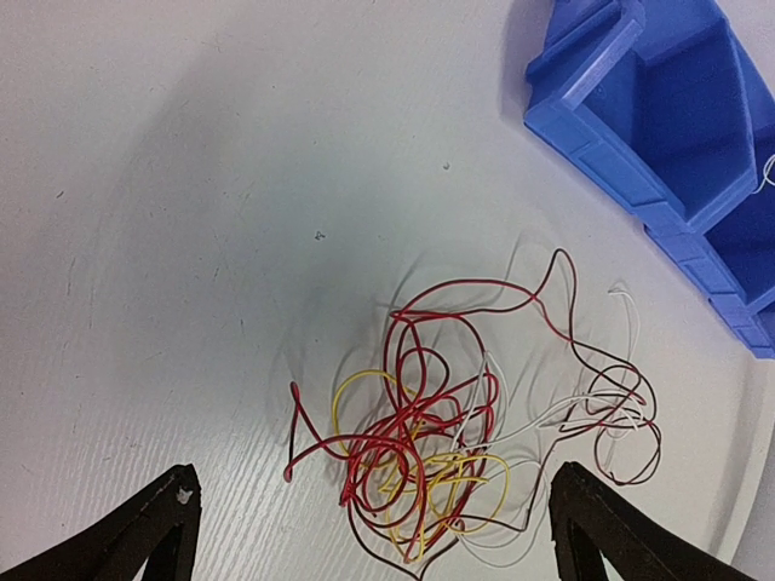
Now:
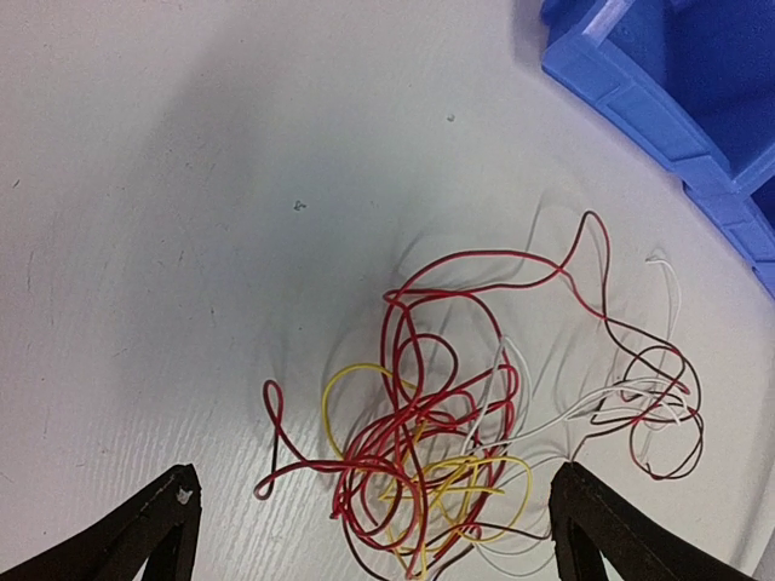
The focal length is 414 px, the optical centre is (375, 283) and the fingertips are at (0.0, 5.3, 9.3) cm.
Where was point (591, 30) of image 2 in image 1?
[569, 96]
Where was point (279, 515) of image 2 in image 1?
[289, 506]
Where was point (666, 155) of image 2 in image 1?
[629, 201]
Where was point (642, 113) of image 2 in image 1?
[609, 165]
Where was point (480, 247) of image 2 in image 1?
[468, 277]
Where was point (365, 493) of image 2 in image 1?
[365, 486]
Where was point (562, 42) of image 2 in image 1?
[543, 105]
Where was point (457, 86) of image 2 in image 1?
[451, 138]
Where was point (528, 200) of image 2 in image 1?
[508, 238]
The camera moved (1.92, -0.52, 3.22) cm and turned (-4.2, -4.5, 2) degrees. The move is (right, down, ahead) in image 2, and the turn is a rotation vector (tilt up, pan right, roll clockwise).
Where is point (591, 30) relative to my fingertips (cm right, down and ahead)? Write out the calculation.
Match in image 1: (569, 96)
Lens distortion: too large to triangulate
Estimated depth ≈ 14.9 cm
Right of the camera ≈ 10.0 cm
Down from the camera ≈ -11.7 cm
Offset = (right, down, depth) - fingertips = (10.0, -11.7, 14.9) - (0.0, 5.3, 9.3) = (10.0, -17.0, 5.6) cm
Would closing now pinch that exact spot? no
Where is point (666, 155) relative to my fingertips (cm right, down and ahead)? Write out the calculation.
Match in image 1: (629, 201)
Lens distortion: too large to triangulate
Estimated depth ≈ 20.2 cm
Right of the camera ≈ 17.9 cm
Down from the camera ≈ -7.9 cm
Offset = (right, down, depth) - fingertips = (17.9, -7.9, 20.2) - (0.0, 5.3, 9.3) = (17.9, -13.2, 10.9) cm
Would closing now pinch that exact spot? no
